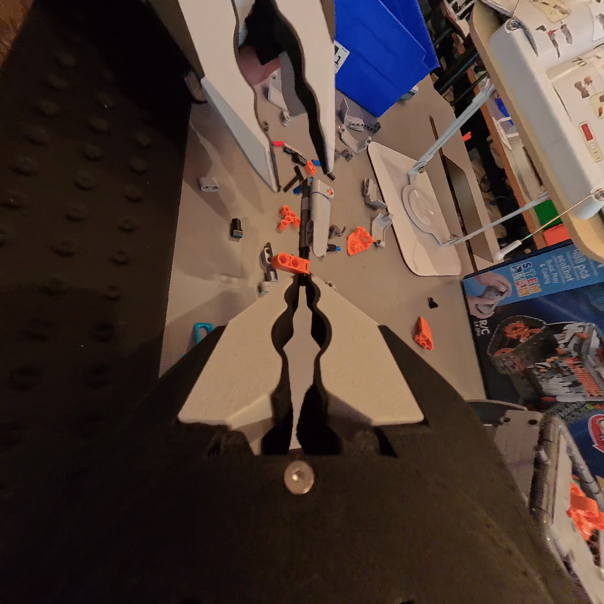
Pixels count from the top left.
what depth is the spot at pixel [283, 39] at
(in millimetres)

roughly 144 millimetres

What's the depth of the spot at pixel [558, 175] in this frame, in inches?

roughly 10.0 inches

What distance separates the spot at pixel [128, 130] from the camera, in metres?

roughly 0.170 metres

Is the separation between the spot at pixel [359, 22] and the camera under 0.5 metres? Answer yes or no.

yes

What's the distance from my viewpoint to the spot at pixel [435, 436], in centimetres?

roughly 6.0 centimetres

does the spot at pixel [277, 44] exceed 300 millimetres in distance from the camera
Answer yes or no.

no

